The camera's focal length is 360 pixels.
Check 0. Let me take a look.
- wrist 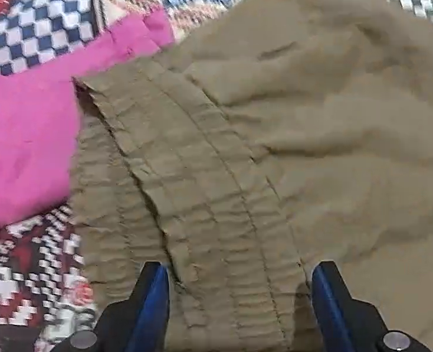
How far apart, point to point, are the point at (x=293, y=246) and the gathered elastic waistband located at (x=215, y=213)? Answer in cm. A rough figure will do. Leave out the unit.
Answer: 3
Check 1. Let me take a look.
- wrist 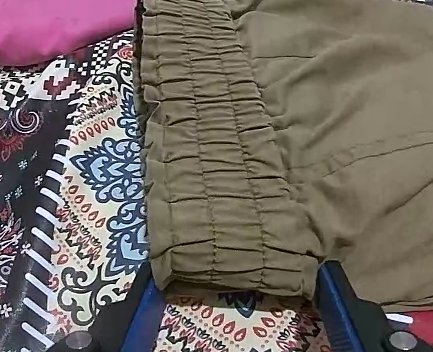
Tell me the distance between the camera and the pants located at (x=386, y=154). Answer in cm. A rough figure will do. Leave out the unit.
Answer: 15
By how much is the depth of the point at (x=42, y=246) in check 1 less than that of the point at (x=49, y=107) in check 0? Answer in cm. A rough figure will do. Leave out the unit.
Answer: 10
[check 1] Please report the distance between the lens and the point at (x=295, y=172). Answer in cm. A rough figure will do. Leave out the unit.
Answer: 15
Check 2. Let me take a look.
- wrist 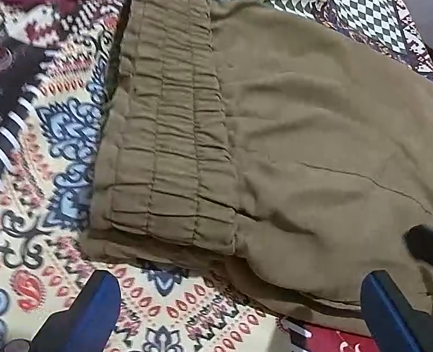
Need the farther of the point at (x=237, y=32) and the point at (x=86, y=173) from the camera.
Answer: point at (x=237, y=32)
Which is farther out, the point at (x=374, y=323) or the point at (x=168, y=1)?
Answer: point at (x=168, y=1)
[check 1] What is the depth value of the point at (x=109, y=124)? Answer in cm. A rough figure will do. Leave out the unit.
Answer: 18
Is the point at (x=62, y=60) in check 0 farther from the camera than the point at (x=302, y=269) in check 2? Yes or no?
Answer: Yes
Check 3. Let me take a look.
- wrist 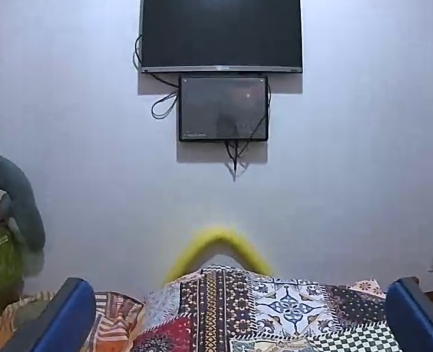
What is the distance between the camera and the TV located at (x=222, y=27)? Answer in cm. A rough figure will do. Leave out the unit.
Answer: 153
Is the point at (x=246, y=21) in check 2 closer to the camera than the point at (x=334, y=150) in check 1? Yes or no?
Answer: No
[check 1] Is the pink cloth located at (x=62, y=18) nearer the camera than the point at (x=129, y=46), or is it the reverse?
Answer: point at (x=129, y=46)
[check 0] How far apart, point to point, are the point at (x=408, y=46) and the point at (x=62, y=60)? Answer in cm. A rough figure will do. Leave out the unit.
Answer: 27
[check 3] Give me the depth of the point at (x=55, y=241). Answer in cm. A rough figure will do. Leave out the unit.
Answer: 167
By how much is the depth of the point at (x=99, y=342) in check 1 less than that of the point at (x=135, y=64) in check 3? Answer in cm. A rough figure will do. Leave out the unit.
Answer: 153
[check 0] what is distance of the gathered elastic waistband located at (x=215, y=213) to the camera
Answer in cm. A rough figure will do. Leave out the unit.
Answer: 14
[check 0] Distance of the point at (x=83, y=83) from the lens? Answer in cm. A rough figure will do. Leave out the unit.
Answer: 18
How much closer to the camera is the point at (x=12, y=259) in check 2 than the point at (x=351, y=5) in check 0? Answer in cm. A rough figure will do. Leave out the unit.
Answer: 8
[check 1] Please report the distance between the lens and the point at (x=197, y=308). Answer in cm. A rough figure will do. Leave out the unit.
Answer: 13
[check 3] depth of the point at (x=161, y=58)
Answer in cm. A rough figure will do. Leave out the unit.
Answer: 153
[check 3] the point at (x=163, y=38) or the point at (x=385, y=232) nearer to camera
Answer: point at (x=163, y=38)
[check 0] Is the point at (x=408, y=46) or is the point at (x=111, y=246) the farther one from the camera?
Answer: point at (x=408, y=46)
